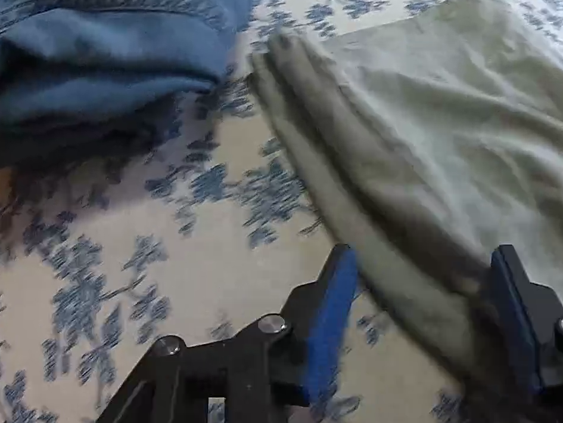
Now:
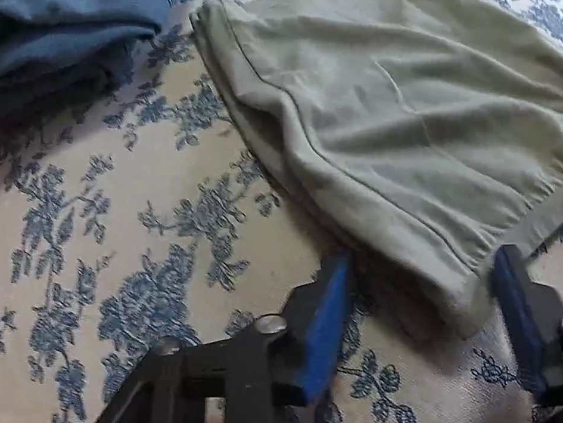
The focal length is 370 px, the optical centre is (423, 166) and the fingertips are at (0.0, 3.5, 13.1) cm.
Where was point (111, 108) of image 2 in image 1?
[155, 170]
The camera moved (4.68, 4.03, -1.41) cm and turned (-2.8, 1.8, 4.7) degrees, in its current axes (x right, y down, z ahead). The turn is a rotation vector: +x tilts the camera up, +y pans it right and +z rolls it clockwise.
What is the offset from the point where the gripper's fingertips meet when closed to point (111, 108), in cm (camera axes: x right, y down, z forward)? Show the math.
Match in image 1: (155, 170)
Lens distortion: too large to triangulate
Depth ≈ 16.0 cm
Right of the camera ≈ -18.7 cm
Down from the camera ≈ -3.5 cm
From the fingertips = (right, down, depth) - fingertips = (-18.7, -3.5, 16.0) - (0.0, 3.5, 13.1) = (-18.7, -7.0, 2.9) cm
If I closed now, would that point be between the fingertips? no
